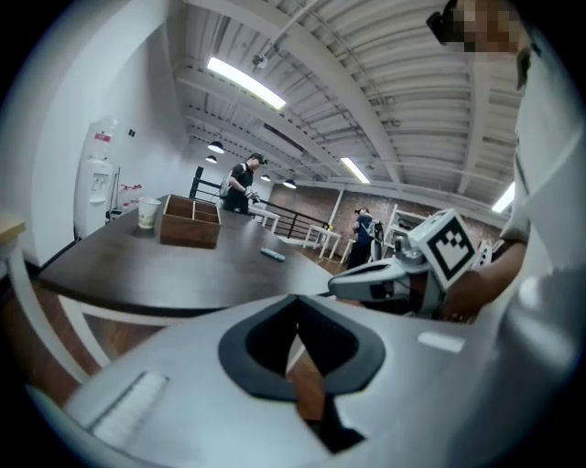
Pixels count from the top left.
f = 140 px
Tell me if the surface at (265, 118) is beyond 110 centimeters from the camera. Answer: Yes.
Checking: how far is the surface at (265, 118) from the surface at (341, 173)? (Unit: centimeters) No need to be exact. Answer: 281
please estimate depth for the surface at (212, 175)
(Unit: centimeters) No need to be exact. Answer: 490
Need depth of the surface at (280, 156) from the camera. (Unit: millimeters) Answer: 4520
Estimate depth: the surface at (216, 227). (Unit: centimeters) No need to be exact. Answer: 45
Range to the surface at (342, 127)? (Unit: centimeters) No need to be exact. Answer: 233
